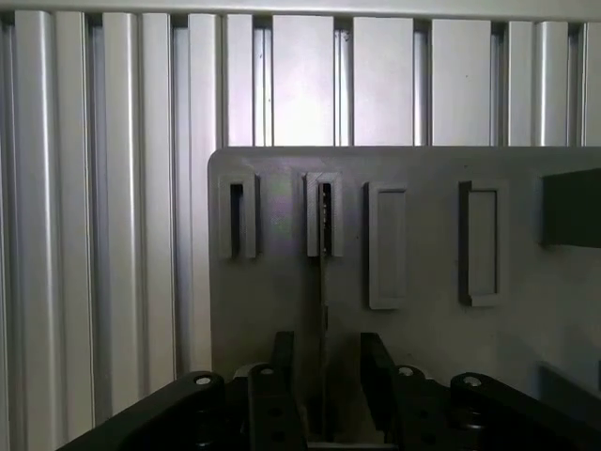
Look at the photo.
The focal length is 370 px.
<question>Less than 10 cm from the camera: is that where pixel [451, 67] is? (Y/N)</question>
<answer>N</answer>
<question>Checking: how far is pixel [237, 78] from my camera right now?</question>
<answer>17.7 cm</answer>
<question>How far is pixel [146, 105] from pixel [248, 22]?</question>
<answer>6.3 cm</answer>
<question>Tell me how far into the scene pixel [516, 387] sits, measured from the camera.</question>
<answer>18.1 cm</answer>
<question>Range to pixel [69, 288]?</question>
<answer>17.4 cm</answer>
